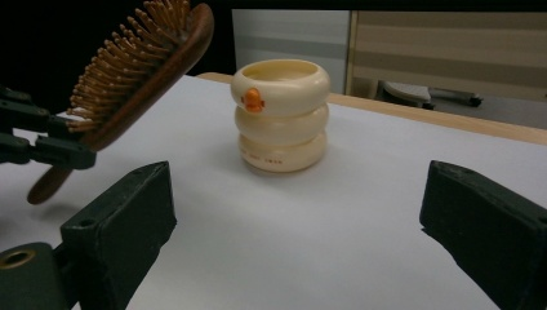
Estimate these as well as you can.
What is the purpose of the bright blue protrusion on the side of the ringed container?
The protrusion on the ringed container is orange rather than blue, and it resembles a small beak.
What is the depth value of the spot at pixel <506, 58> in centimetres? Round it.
109
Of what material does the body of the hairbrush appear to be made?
The body of the hairbrush appears to be made of wood.
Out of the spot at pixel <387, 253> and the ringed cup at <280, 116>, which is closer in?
spot at pixel <387, 253>
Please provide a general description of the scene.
A cream-coloured container shaped like three stacked rings, with a small orange beak-like feature, stands on a white tabletop. To the left, a brown hairbrush is held above the table by a dark gripper. Two dark gripper jaws frame the foreground on either side.
